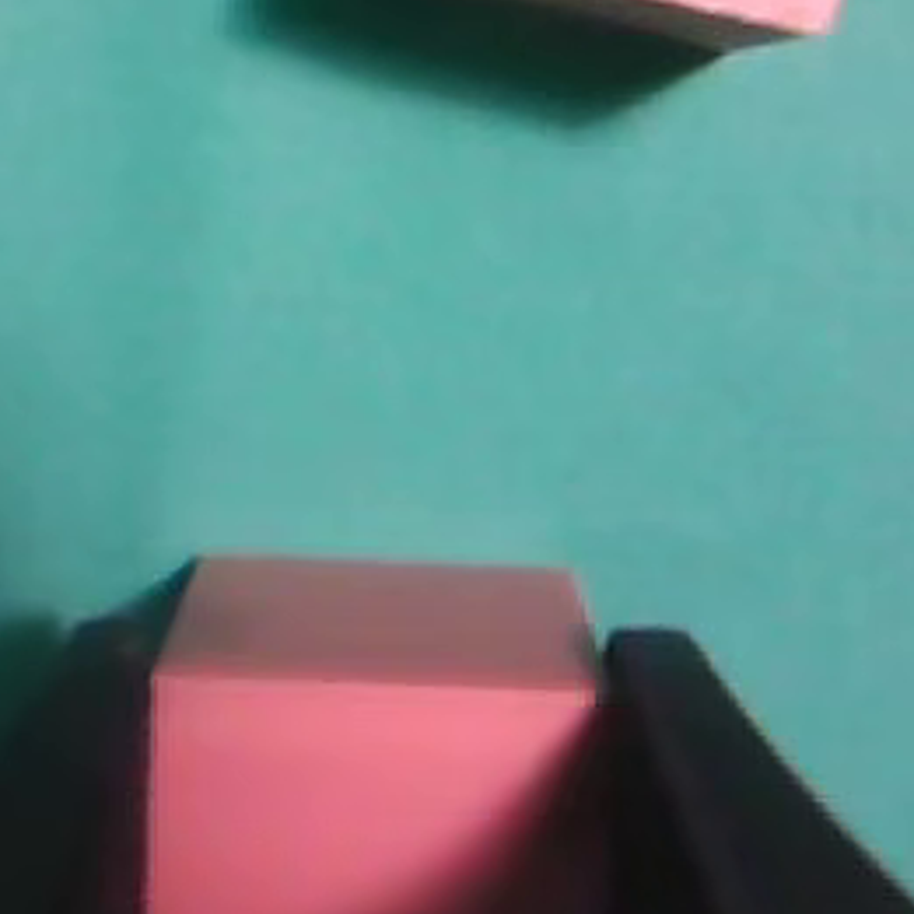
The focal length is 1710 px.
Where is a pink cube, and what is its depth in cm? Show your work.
Location: (372, 866)
Edges: (151, 835), (600, 846)
Apparent span = √((600 − 151)² + (846 − 835)²) = 449 px
Physical span ≈ 2.8 cm
Distance = focal length × physical span ÷ apparent span = 1710 × 2.8 ÷ 449 = 10.7 cm
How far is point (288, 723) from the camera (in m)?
0.11
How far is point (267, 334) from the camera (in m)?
0.14
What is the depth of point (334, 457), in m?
0.14
